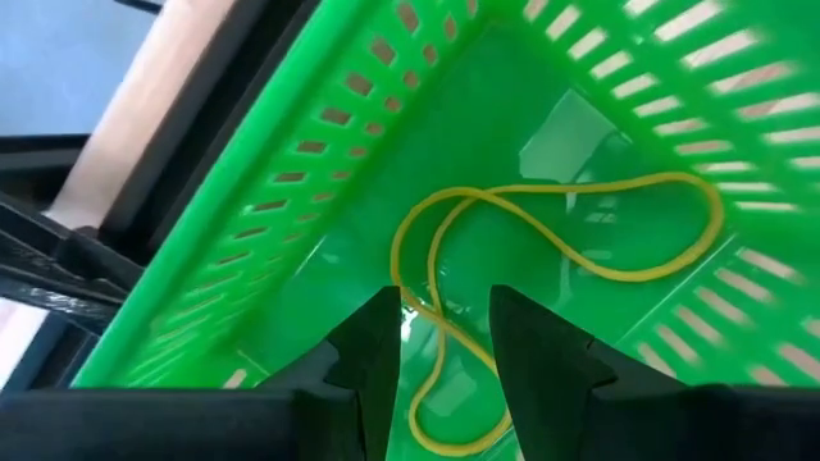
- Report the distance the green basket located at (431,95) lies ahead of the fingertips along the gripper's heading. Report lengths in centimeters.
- Estimated 1.6 cm.
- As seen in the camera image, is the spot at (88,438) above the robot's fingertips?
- No.
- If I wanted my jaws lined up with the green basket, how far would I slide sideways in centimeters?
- Maybe 0.5 cm to the left.
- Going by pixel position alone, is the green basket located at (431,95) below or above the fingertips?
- In the photo, the green basket located at (431,95) is above the fingertips.
